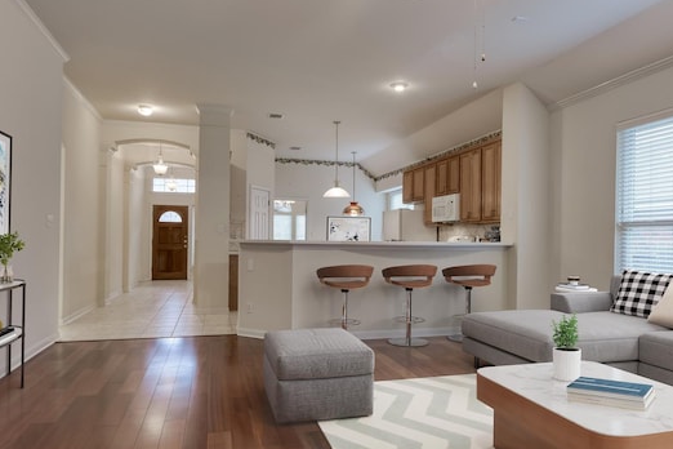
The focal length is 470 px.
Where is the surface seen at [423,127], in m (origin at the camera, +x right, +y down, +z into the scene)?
(1.43, -1.59, 7.71)

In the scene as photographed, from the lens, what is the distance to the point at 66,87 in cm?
584

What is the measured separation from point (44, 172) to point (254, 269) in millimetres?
2203

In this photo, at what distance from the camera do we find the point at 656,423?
173 cm

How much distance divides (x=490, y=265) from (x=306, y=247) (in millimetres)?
2071

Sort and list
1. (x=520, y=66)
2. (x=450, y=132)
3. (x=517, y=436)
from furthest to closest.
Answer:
(x=450, y=132) → (x=520, y=66) → (x=517, y=436)

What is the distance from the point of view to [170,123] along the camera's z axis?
7784 mm

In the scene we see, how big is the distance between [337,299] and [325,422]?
2497 mm

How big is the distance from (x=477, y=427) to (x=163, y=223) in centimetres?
1123

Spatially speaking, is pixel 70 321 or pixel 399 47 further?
pixel 70 321

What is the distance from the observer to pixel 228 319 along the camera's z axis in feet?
20.9

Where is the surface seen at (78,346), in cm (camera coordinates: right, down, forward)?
(-259, 122, 474)

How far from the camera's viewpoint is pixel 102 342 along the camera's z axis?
4923mm

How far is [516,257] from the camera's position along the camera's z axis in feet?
17.9

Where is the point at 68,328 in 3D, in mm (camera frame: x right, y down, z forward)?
(-3227, 1257, 5733)

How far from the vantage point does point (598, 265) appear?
193 inches

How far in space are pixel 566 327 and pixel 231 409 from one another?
205 cm

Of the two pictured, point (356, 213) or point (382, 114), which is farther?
point (356, 213)

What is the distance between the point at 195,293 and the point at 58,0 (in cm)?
440

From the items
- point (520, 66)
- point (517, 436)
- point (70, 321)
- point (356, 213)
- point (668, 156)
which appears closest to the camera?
point (517, 436)

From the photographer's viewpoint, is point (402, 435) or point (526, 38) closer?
point (402, 435)

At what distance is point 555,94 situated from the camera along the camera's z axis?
5.32m

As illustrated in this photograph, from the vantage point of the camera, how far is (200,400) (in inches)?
124
